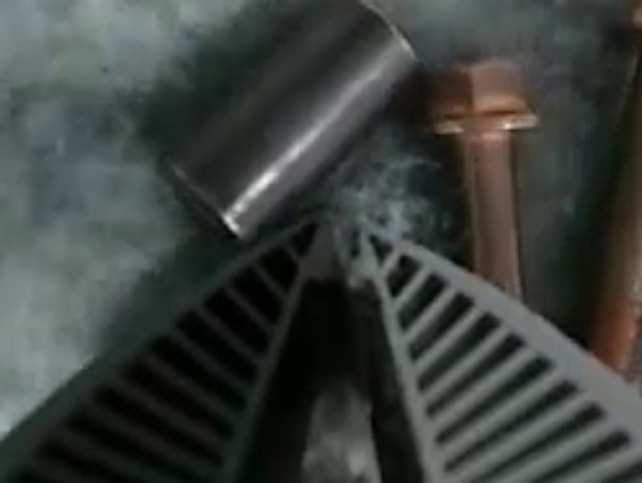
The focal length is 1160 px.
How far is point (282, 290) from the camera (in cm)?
12.5
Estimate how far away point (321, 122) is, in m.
0.158
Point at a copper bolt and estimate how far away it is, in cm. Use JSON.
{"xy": [475, 99], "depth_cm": 16.2}
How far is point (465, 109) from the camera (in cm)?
16.3
